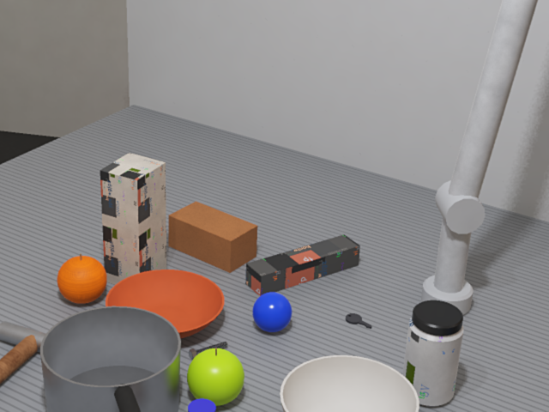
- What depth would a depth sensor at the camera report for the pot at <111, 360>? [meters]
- 1.28 m
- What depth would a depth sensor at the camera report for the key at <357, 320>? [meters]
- 1.41 m
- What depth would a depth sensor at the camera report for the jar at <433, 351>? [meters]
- 1.20 m
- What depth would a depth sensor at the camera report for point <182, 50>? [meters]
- 2.02 m
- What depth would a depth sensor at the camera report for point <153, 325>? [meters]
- 1.25 m
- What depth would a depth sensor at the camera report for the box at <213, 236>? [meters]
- 1.52 m
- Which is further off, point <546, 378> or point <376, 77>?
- point <376, 77>
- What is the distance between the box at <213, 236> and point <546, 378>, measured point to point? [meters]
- 0.54 m
